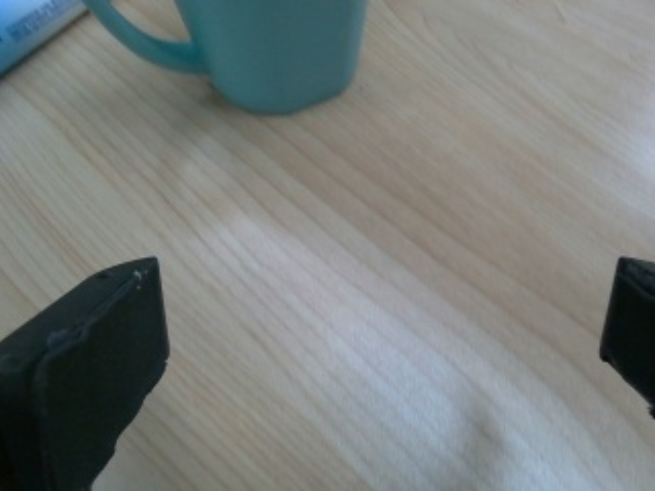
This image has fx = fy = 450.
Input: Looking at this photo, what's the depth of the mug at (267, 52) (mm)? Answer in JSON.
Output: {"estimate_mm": 170}
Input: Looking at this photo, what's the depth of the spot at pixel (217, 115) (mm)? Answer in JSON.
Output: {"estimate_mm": 200}
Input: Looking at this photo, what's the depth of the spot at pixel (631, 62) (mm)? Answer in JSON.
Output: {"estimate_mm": 213}
